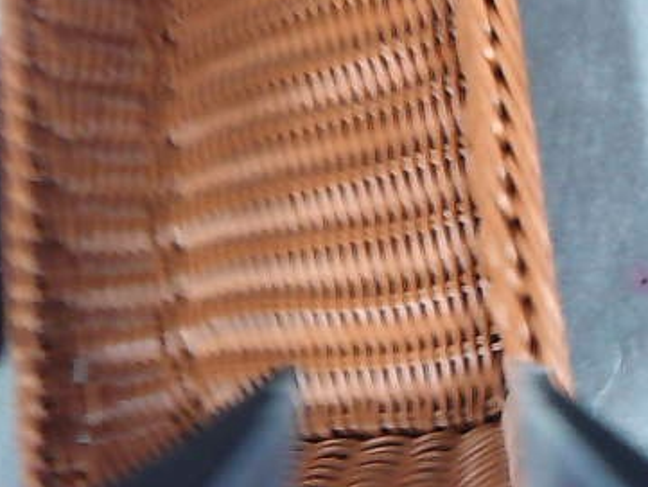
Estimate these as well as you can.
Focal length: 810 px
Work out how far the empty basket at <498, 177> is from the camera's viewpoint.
~20.5 centimetres

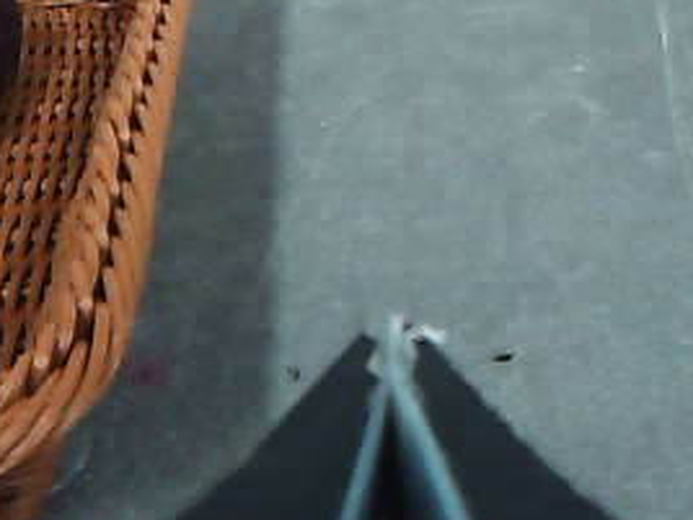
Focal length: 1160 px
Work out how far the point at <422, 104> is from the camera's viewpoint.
~38.8 centimetres

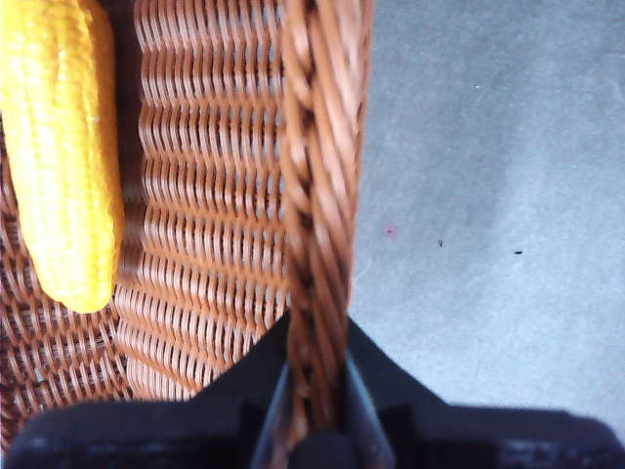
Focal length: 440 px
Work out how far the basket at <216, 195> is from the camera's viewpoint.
~18.8 centimetres

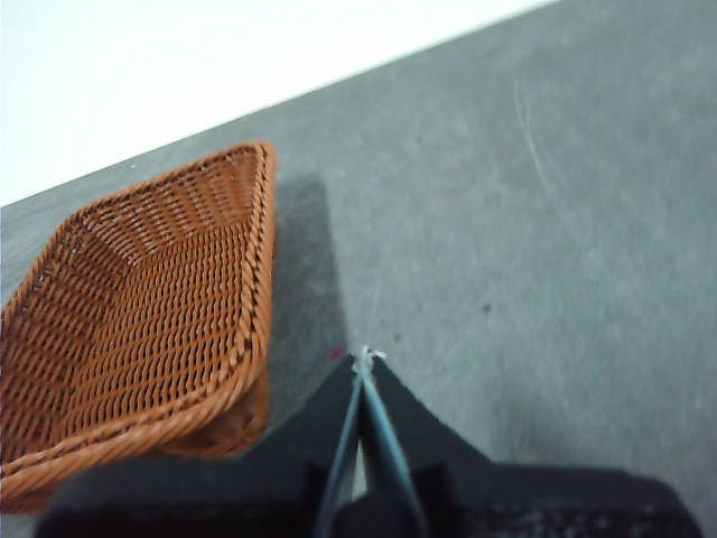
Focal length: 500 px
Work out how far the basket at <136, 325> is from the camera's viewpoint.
~35.4 centimetres

